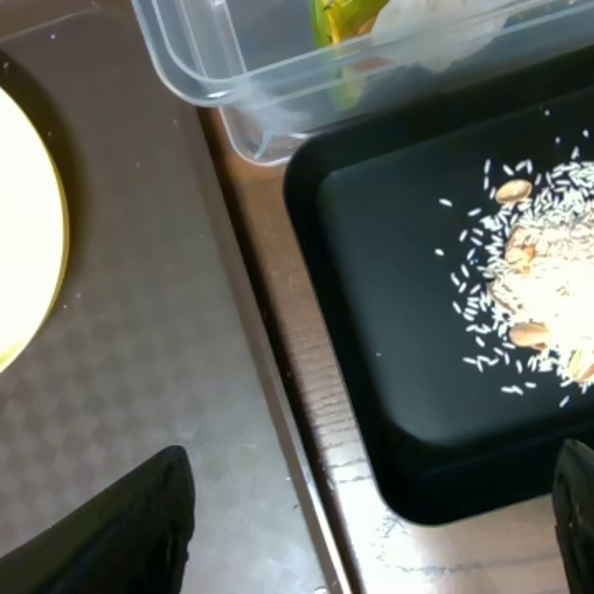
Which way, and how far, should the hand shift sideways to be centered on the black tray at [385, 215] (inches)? 0.4 in to the right.
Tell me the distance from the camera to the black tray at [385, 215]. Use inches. Roughly 10.9 in.
